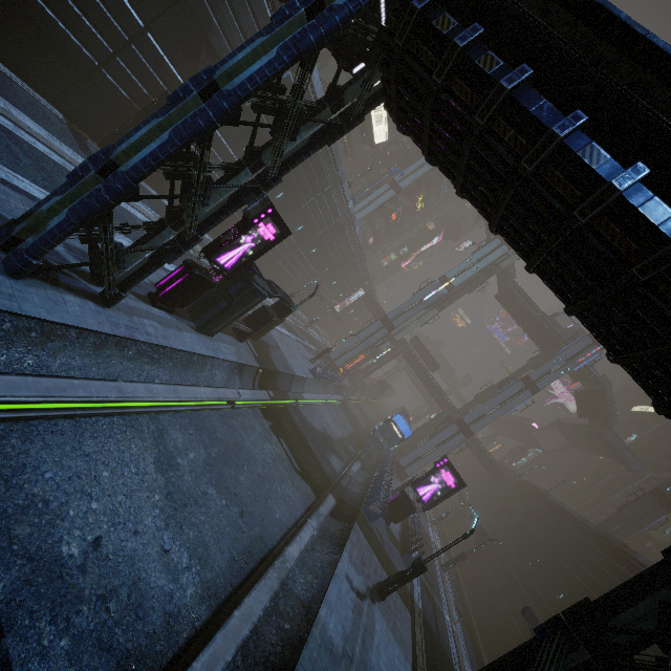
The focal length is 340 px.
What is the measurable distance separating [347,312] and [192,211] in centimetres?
6120

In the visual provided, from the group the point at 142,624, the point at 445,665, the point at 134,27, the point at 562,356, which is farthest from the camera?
the point at 562,356

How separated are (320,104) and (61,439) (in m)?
11.2

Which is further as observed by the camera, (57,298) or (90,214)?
(57,298)

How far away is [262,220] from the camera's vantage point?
41.6ft

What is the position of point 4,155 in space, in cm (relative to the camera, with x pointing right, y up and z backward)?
(-1045, 568, -1060)

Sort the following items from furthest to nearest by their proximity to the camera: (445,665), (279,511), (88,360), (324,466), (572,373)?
(572,373), (324,466), (445,665), (279,511), (88,360)

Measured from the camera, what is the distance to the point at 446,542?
136 ft

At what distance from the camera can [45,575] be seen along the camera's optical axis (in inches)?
236

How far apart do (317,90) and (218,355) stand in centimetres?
2110

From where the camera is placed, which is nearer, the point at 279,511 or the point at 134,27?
the point at 279,511

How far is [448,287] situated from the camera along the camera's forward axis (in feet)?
139

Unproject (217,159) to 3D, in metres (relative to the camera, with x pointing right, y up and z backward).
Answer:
(-8.37, 12.46, -23.81)

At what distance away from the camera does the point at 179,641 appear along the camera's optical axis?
24.1 ft

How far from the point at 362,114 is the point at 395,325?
3427 cm

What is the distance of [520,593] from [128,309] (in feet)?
119

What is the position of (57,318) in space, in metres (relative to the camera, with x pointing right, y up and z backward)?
(-6.96, 0.43, -8.38)

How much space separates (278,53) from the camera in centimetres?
736

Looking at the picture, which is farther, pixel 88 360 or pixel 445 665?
pixel 445 665

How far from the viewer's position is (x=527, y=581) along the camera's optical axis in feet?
95.9

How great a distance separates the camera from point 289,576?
11.9 m

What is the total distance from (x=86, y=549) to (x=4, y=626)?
1654 mm

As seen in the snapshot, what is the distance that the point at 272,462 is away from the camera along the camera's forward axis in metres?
16.3
